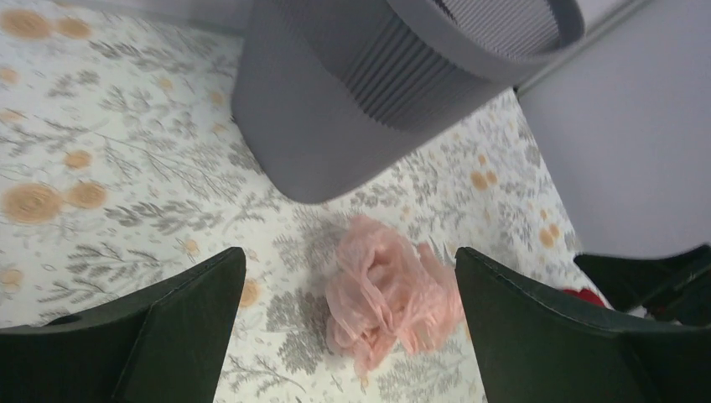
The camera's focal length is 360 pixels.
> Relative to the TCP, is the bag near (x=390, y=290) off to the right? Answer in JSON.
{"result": true}
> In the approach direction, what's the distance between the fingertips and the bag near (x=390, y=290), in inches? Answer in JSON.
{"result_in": 3.4}
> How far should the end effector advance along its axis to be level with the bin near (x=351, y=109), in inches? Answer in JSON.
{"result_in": 6.2}
